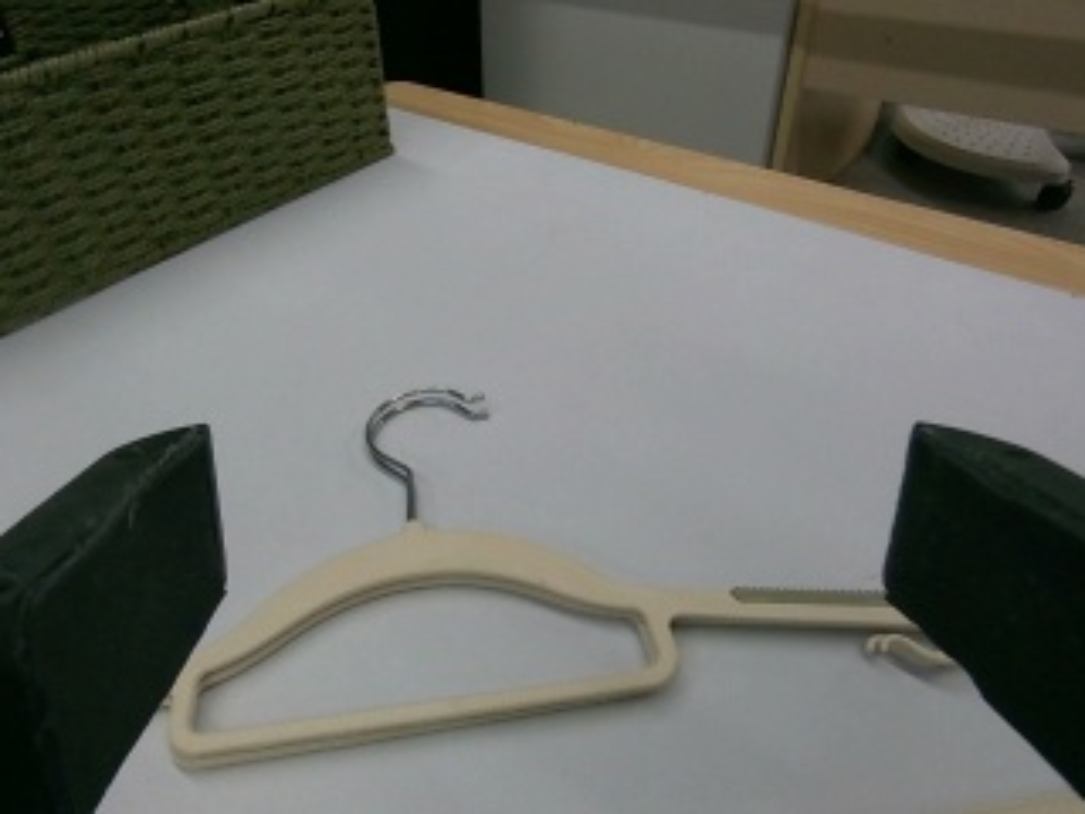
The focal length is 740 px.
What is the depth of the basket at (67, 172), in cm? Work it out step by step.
True span ≈ 11.7 cm
Edge pixels: (33, 62), (103, 285)
Span in the image = √((103 − 33)² + (285 − 62)²) = 234 px
Distance = focal length × true span ÷ span in the image = 740 × 11.7 ÷ 234 = 37.0 cm
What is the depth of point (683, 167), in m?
0.537
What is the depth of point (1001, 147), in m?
1.563
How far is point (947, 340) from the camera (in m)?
0.337
